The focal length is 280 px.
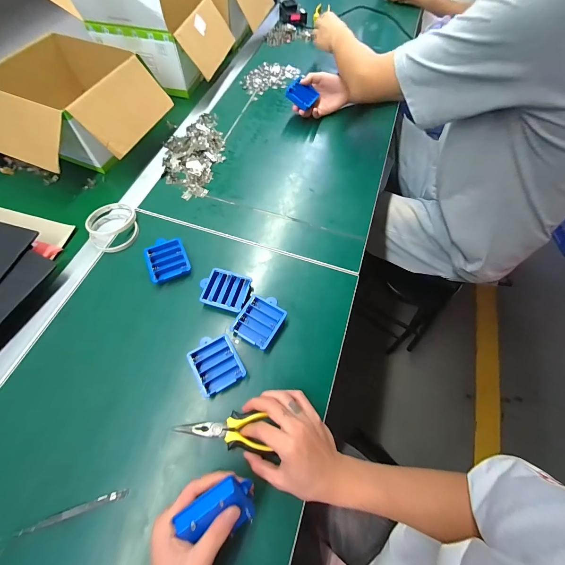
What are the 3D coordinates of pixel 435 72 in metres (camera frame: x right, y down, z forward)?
(0.261, -0.359, 0.478)

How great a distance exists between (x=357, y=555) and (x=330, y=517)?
0.224 ft

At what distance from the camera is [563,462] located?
979 mm

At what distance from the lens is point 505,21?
0.396 metres

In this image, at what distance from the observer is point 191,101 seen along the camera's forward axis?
0.741 metres

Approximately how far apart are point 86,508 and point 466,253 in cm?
80.6

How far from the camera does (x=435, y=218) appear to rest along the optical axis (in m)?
0.700

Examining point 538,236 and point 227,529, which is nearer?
point 227,529

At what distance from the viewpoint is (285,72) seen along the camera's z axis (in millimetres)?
784

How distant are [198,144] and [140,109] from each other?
0.125 m

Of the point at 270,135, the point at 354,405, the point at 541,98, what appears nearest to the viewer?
the point at 541,98

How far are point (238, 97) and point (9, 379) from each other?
29.87 inches

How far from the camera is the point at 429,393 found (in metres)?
1.126

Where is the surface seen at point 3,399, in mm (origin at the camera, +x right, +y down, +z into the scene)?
(-385, 162, 387)

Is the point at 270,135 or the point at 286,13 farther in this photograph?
the point at 286,13

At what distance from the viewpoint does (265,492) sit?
34.3 cm

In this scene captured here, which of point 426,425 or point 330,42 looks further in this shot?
point 426,425

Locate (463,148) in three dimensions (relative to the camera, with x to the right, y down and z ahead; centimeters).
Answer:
(37.7, -28.0, 58.6)

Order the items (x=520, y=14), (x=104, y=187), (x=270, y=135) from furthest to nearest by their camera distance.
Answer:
1. (x=270, y=135)
2. (x=104, y=187)
3. (x=520, y=14)

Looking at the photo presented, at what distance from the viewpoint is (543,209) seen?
1.890 ft

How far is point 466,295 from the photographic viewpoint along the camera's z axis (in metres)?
1.316

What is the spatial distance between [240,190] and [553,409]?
1377 millimetres

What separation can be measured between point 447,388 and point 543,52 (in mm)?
1113
